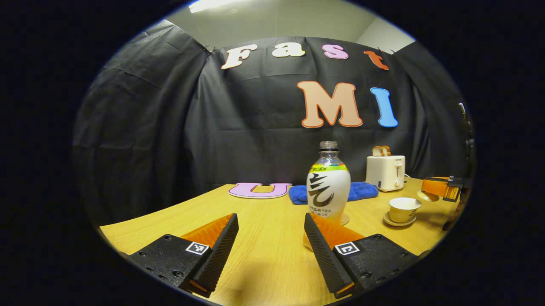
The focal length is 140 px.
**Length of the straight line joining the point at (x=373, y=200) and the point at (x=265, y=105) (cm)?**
71.6 cm

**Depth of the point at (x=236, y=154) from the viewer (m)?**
0.729 m

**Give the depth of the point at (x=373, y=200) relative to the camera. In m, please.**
0.339 m

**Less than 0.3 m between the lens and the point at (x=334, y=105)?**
No

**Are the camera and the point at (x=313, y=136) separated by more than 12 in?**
Yes

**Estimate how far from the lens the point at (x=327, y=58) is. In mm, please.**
618 mm

